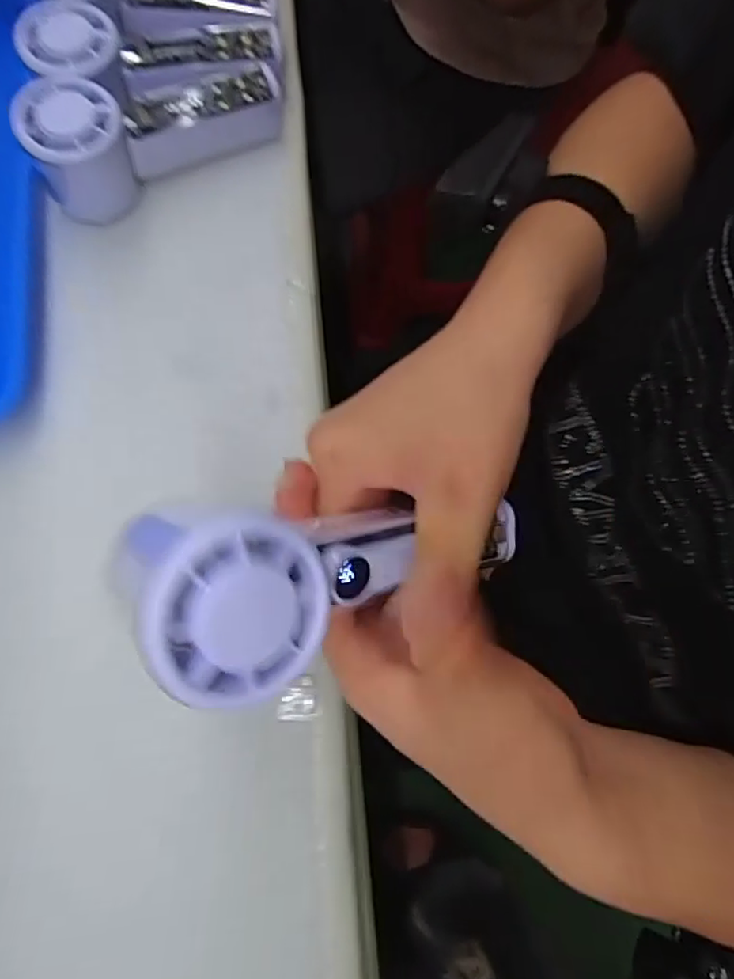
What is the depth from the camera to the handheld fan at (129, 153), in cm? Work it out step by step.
Opposite edges: (13, 135), (282, 119)
Actual size across the line of sight ≈ 16.8 cm
Apparent size = √((282 - 13)² + (135 - 119)²) = 269 px
Focal length ≈ 580 px
Depth = focal length · actual size / apparent size = 580 · 16.8 / 269 = 36.2 cm
